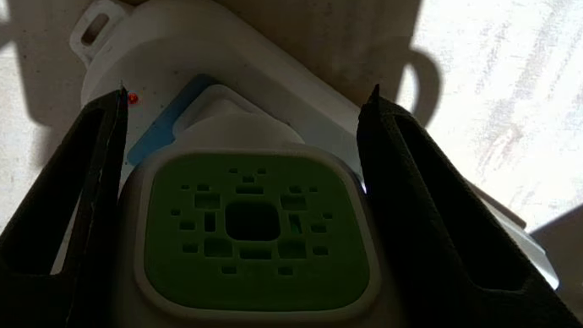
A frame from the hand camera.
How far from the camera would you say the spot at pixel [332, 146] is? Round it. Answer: 16cm
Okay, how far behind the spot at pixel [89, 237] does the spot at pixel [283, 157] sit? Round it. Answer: 2cm
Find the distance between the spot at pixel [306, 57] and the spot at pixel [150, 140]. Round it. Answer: 6cm
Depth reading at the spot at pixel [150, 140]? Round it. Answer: 15cm
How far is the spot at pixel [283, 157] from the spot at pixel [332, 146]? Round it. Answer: 6cm
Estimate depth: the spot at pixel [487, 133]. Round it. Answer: 20cm
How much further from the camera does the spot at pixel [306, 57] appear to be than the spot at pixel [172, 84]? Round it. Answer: 3cm
